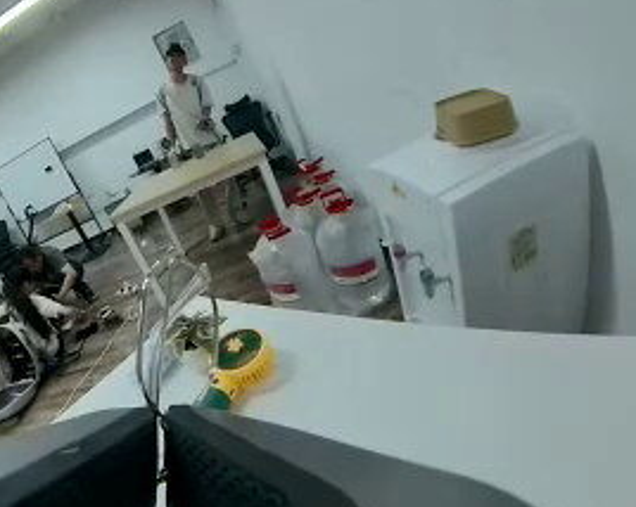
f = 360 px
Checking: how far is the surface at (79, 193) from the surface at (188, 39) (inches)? 106.7 inches.
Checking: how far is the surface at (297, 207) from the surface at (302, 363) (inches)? 56.5 inches.
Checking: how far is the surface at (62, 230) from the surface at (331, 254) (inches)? 165.5 inches.
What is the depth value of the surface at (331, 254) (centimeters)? 168.8 centimeters.
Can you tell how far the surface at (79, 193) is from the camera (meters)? 4.243 meters.
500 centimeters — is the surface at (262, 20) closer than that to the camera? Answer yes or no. Yes.
